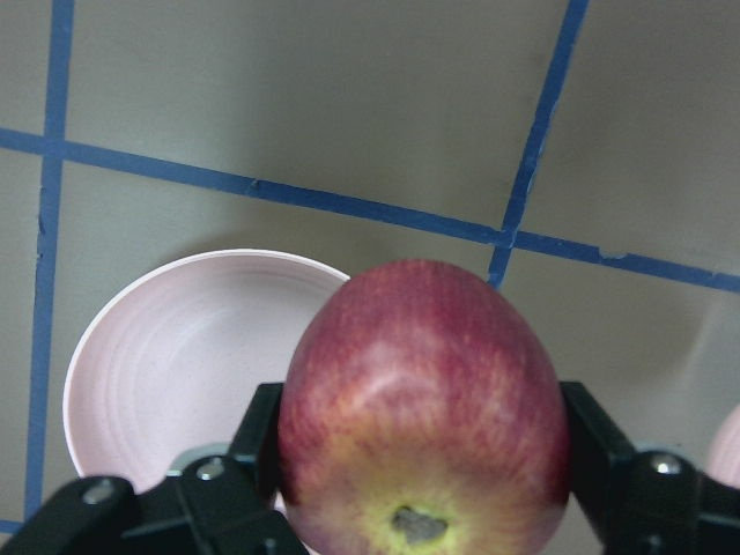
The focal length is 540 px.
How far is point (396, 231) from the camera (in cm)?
29.6
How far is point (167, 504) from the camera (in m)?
0.10
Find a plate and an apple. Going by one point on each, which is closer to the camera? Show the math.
Plate: at (170, 363), depth ≈ 30.3 cm
Apple: at (424, 442), depth ≈ 11.0 cm
Comparison: 11.0 < 30.3
Answer: apple
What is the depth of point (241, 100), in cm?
27.2
